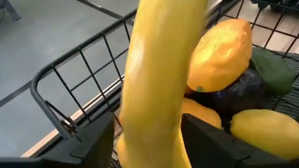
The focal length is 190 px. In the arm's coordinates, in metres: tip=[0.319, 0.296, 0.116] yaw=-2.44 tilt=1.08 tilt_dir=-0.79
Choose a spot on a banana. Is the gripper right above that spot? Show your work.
Banana: at (159, 83)
Where the gripper would land: (151, 122)
Gap right in the picture ≈ 0.006 m
Gap up in the picture ≈ 0.003 m
Picture right, in the arm's axes = (cos(yaw), sin(yaw)) = (cos(-2.44), sin(-2.44)) = (-0.764, -0.645)
Picture up, in the arm's axes = (-sin(yaw), cos(yaw)) = (0.645, -0.764)
Move = gap right × picture right + gap up × picture up = 0.006 × (-0.764, -0.645) + 0.003 × (0.645, -0.764) = (-0.003, -0.006) m
Goal = tip + move = (0.319, 0.296) + (-0.003, -0.006) = (0.316, 0.290) m
Length of the move = √((-0.003)² + (-0.006)²) = 0.007 m
Lined up (within 0.02 m)? 0.007 < 0.02, so yes
